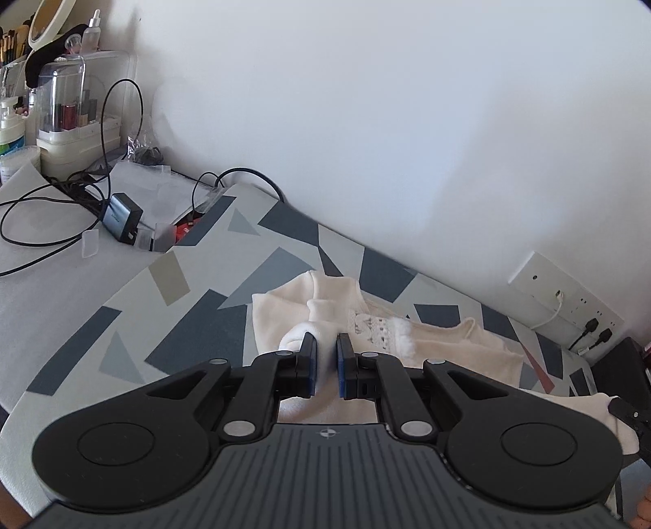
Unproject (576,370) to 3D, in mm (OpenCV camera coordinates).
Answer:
(593, 243, 506)

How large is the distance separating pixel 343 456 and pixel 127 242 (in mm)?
460

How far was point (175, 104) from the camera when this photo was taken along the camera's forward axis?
0.476 metres

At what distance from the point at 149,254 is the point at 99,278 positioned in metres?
0.097

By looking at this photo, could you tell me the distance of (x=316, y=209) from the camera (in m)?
0.548

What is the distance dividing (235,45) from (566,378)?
0.918 metres

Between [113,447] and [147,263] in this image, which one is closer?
[113,447]

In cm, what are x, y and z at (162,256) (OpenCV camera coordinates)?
(-22.7, -1.7, 37.8)

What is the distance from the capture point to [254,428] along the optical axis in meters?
0.061

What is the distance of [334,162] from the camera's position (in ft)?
1.614

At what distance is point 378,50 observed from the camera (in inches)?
14.42

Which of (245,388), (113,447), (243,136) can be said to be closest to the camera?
(113,447)

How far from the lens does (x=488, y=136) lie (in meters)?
0.398

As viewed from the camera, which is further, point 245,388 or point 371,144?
point 371,144

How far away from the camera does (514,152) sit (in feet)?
1.306

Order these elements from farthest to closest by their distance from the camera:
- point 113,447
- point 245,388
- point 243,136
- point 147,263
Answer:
point 243,136, point 147,263, point 245,388, point 113,447

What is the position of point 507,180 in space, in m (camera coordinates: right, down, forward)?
(0.302, -0.147, 0.428)

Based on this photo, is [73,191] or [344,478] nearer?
[344,478]

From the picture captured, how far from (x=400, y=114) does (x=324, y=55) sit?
152mm

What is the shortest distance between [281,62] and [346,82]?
11.4 centimetres

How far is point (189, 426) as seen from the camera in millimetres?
57

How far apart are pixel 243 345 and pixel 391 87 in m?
0.417

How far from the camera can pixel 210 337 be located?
0.320 meters
